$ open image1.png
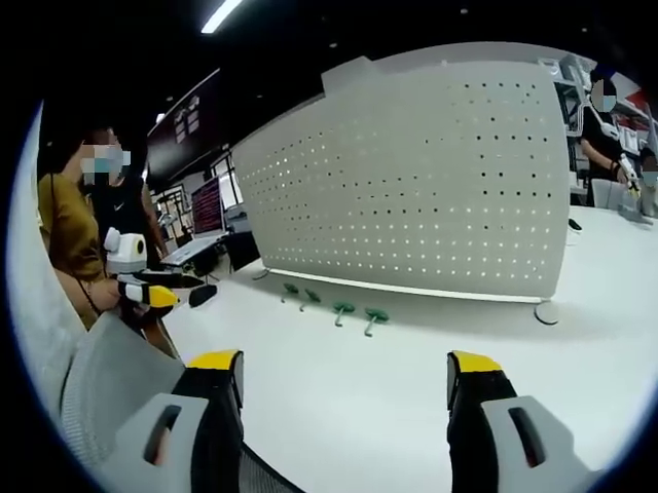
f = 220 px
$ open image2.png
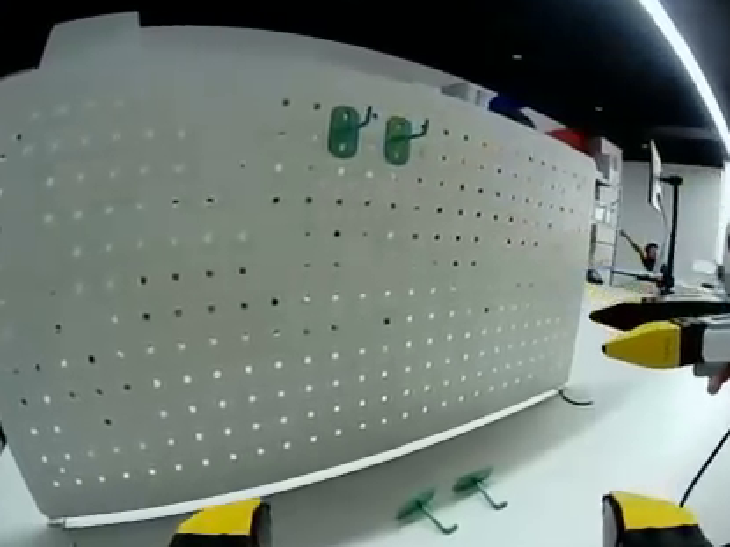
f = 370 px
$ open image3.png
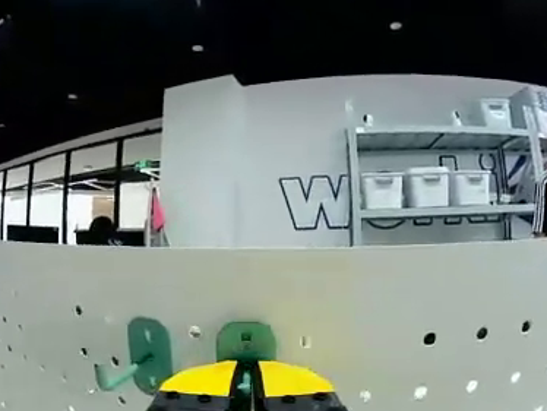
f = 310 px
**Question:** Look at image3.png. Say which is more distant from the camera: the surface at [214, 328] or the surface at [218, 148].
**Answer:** the surface at [218, 148]

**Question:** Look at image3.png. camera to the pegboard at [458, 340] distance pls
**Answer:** 10.5 cm

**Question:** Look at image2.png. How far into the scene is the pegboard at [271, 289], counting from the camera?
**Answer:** 28.4 cm

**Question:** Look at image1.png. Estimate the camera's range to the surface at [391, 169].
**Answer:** 31.2 cm

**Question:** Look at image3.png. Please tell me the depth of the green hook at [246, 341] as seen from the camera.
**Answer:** 11.9 cm

